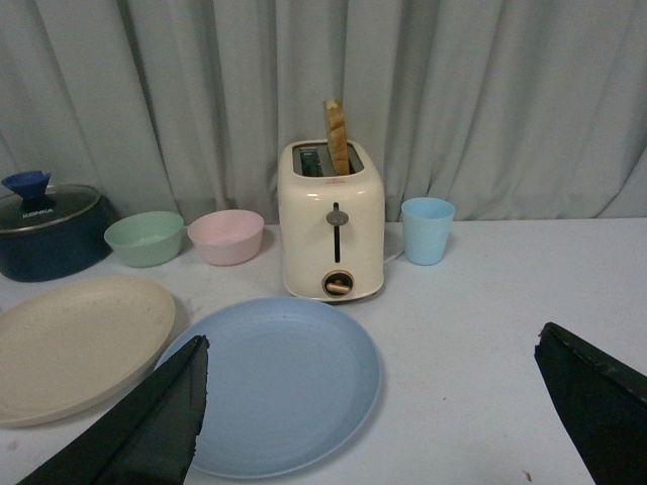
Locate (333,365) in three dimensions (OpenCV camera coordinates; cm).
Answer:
(0.9, 12.6, 43.1)

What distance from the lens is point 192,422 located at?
0.291 ft

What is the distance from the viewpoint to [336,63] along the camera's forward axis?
0.569m

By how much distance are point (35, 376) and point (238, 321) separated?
0.219m

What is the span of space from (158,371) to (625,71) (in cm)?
73.3

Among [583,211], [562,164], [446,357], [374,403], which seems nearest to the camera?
[374,403]

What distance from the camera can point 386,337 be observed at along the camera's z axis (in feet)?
1.561

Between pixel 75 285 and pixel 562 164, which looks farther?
pixel 562 164

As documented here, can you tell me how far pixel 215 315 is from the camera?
47.8cm

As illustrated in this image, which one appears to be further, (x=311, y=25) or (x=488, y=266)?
(x=488, y=266)

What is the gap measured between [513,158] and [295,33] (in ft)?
1.274

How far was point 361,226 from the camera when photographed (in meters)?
0.472

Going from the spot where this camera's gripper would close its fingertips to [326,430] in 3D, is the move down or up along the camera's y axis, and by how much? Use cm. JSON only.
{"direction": "down", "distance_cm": 14.4}

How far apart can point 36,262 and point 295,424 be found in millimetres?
461

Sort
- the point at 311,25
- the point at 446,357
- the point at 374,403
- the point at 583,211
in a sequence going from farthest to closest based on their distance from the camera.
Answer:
the point at 583,211 → the point at 311,25 → the point at 446,357 → the point at 374,403

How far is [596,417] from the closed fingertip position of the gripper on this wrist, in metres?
0.053

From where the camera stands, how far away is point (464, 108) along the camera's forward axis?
1.933 feet

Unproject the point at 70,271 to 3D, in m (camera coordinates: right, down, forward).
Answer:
(-0.384, 0.036, 0.603)

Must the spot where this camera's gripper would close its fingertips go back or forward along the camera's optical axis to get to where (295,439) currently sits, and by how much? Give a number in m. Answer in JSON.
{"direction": "forward", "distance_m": 0.257}

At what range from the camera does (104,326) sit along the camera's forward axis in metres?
0.495

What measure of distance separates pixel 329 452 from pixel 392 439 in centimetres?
6.6

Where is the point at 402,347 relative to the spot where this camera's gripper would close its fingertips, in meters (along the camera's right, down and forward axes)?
(0.082, 0.092, 0.362)

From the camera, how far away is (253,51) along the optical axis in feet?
1.796

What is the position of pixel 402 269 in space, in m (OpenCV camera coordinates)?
(0.117, 0.033, 0.600)

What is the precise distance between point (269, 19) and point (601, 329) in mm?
575

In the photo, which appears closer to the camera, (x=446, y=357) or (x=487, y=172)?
(x=446, y=357)

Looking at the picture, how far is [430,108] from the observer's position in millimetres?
590
